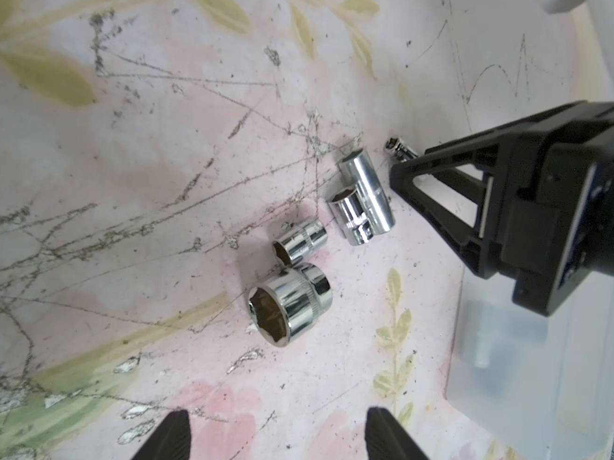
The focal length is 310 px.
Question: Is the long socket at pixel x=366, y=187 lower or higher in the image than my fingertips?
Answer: higher

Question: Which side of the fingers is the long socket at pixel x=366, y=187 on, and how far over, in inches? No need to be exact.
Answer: 2 right

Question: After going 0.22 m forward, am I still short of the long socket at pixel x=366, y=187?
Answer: no

